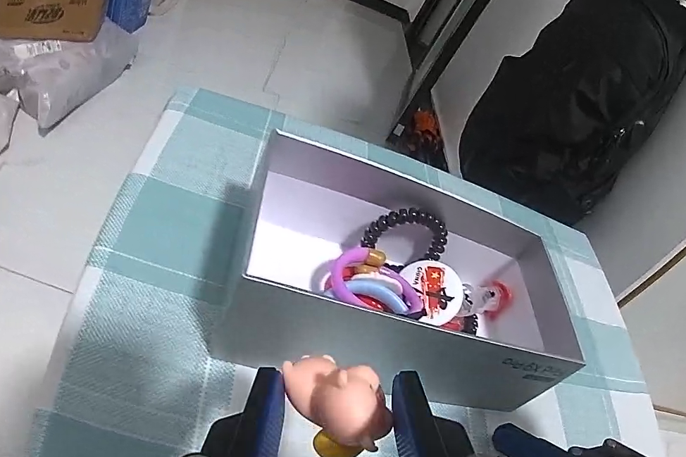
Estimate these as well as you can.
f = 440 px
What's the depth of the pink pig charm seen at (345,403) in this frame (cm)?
11.2 cm
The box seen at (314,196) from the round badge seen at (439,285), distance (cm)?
8.8 cm
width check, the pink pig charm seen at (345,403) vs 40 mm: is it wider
no
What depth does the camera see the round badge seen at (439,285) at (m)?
0.248 m
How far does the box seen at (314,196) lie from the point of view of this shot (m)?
0.238 m
